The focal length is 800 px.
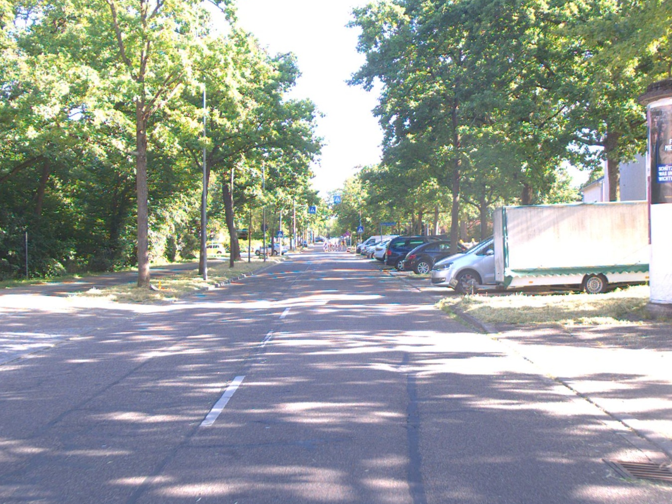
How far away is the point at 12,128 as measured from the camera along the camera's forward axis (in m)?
23.8

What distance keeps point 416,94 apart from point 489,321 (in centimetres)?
2271

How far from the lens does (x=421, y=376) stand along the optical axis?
946 cm

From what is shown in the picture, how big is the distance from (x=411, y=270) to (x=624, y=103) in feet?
47.6

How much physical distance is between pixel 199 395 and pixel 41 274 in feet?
103

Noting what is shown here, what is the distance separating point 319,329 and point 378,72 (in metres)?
17.2

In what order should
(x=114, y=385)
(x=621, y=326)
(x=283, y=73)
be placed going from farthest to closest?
(x=283, y=73) > (x=621, y=326) > (x=114, y=385)

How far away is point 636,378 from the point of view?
9.19 m

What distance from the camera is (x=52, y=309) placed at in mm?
20684

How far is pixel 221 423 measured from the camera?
7.07 metres

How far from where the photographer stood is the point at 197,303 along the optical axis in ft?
75.8

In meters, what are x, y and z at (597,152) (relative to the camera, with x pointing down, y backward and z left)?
(-3.90, -32.73, -10.78)

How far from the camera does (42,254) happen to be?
124ft

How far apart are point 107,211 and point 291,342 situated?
33350mm

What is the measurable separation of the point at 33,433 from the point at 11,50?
24872 mm

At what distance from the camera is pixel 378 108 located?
3243 cm

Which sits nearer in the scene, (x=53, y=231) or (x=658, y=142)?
(x=658, y=142)

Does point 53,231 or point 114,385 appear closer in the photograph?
point 114,385

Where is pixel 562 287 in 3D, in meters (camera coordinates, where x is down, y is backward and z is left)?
(0.87, -20.30, -5.78)

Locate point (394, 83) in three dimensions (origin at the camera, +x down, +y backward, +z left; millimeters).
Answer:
(-5911, -29400, -2154)

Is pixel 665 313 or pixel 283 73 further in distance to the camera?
pixel 283 73

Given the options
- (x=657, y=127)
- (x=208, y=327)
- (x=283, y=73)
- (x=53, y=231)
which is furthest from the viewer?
(x=53, y=231)

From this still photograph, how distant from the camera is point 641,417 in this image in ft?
23.8
